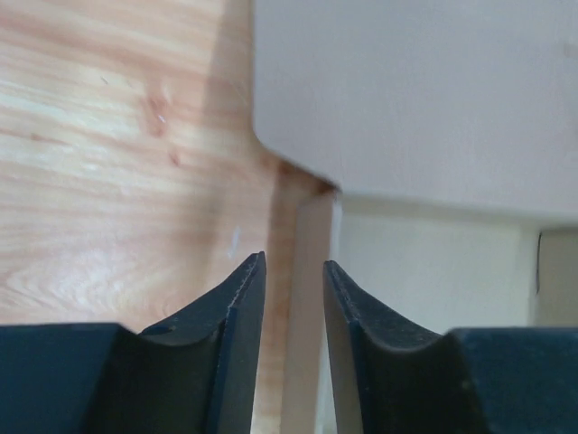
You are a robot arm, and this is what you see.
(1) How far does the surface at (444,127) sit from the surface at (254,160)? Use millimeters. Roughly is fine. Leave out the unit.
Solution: 136
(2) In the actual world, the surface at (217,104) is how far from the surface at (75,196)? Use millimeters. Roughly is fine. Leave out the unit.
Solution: 104
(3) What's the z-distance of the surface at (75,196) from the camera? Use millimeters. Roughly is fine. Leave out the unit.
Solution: 206
